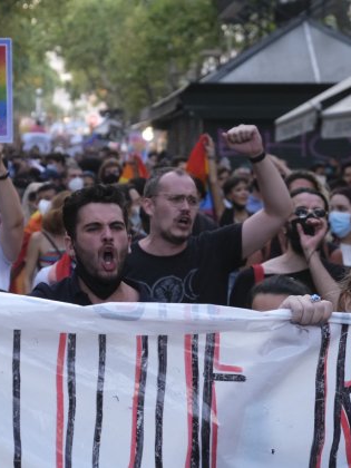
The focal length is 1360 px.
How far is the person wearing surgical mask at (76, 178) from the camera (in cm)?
1592.6
